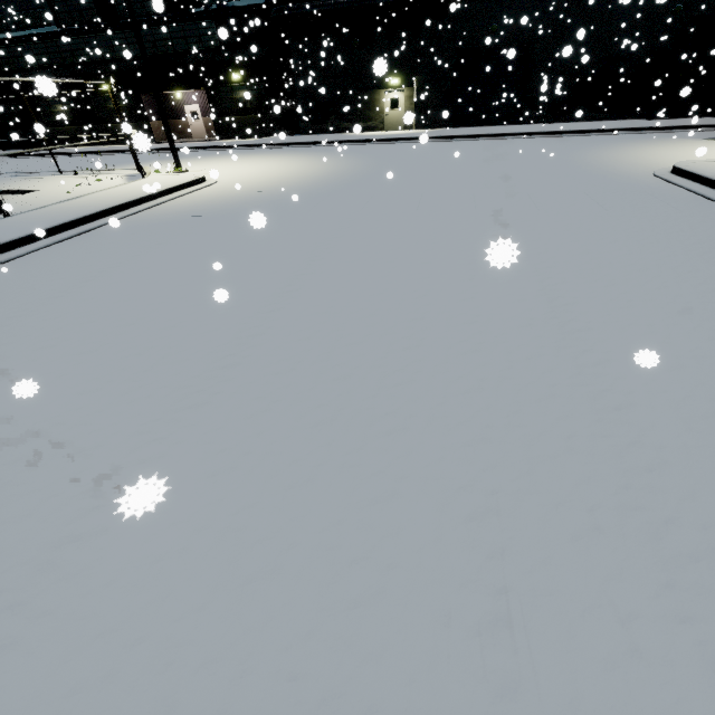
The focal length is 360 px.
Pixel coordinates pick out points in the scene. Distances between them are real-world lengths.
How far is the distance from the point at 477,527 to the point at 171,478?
2273mm

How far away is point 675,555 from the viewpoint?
213 cm

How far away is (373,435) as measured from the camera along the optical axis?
3014mm

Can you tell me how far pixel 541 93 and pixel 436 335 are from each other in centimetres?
2917

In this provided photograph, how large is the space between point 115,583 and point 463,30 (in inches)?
1266

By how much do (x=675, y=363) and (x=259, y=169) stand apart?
667 inches

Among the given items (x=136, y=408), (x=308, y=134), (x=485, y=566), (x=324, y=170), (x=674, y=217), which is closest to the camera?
(x=485, y=566)

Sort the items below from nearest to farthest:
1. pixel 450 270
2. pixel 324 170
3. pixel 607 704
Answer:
pixel 607 704 < pixel 450 270 < pixel 324 170

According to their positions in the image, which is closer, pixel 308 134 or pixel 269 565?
pixel 269 565

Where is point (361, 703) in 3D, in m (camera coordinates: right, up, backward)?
(0.02, -1.63, -1.69)

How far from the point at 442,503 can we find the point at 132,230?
9724 mm

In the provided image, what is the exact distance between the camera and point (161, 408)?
344 cm

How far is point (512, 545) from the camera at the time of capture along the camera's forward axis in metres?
2.22

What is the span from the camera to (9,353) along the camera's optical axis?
4.42 metres

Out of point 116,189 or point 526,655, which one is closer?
point 526,655

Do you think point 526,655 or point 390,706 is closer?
point 390,706

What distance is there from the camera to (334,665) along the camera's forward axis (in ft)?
5.90

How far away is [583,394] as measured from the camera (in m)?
3.26

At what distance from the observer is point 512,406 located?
126 inches

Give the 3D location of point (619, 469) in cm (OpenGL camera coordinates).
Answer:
(192, -82, -262)

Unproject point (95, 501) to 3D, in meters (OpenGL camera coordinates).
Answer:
(-1.93, -1.06, -2.64)

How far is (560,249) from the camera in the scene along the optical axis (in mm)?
6203

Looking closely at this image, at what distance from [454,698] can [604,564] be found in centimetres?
115
